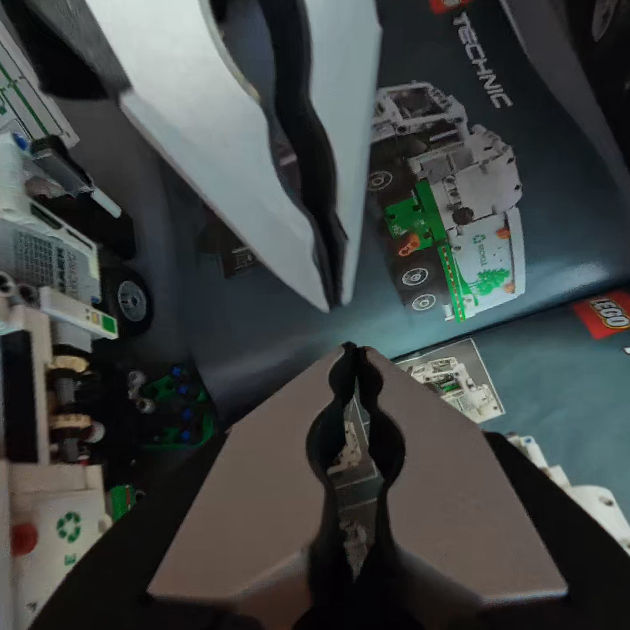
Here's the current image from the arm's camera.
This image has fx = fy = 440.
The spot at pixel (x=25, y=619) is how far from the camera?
Maybe 10.5 cm.
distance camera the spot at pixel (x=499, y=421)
Its depth is about 14.6 cm.
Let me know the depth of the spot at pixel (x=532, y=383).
Around 14.8 cm.
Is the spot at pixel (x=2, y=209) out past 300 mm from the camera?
No.
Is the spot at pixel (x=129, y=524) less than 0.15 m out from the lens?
Yes.
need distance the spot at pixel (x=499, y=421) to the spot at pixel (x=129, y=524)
Best guess: 12.2 cm.
